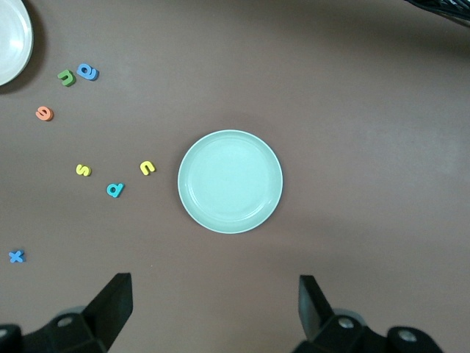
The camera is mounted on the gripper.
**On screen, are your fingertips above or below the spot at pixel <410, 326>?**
The fingertips appear above the spot at pixel <410, 326> in the image.

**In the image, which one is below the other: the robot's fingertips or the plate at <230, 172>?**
In the image, the robot's fingertips are below the plate at <230, 172>.

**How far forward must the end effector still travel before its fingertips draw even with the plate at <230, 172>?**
It's 399 mm.

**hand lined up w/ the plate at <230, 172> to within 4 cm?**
yes

